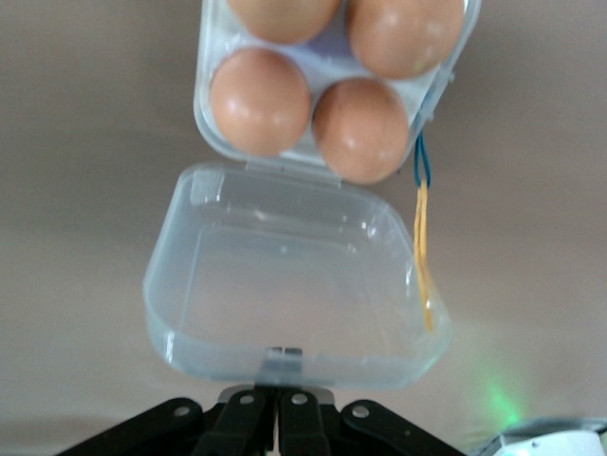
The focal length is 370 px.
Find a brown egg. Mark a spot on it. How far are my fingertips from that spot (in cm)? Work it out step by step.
Where the fingertips would meet: pixel (283, 371), depth ≈ 16.4 cm
Brown egg: pixel (358, 121), depth ≈ 14.9 cm
Ahead = object depth - fingertip depth = 14.9 - 16.4 = -1.5 cm
Right of the fingertips ≈ 3.2 cm
Down from the fingertips ≈ -10.7 cm
Distance = √(ahead² + right² + down²) = √((-1.5)² + 3.2² + (-10.7)²) = 11.3 cm
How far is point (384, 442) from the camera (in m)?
0.095
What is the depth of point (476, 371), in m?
0.428
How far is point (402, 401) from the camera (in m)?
0.465
